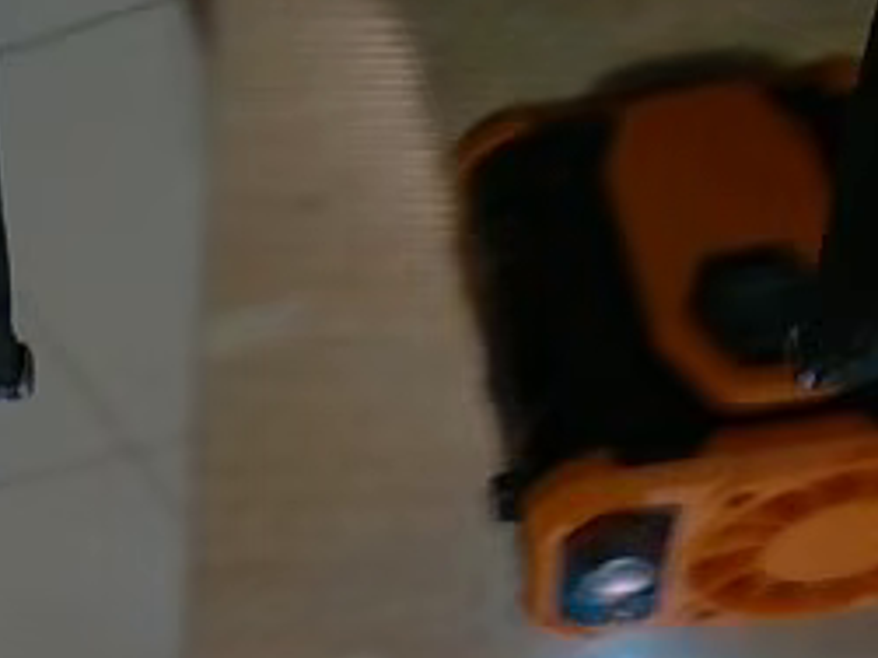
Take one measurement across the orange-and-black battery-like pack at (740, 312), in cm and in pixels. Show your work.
Real size ≈ 9.4 cm
Edge pixels: (708, 71), (782, 616)
Size in the image = √((782 - 708)² + (616 - 71)²) = 550 px
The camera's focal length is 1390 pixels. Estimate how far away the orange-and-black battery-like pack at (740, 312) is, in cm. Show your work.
Distance from the camera = focal length · real size / size in the image = 1390 · 9.4 / 550 = 23.8 cm
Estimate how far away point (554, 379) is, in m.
0.214
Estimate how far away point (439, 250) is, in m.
0.268
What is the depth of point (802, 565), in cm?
22.3
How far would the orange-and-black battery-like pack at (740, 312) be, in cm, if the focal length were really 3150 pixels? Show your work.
Distance from the camera = focal length · real size / size in the image = 3150 · 9.4 / 550 = 53.8 cm
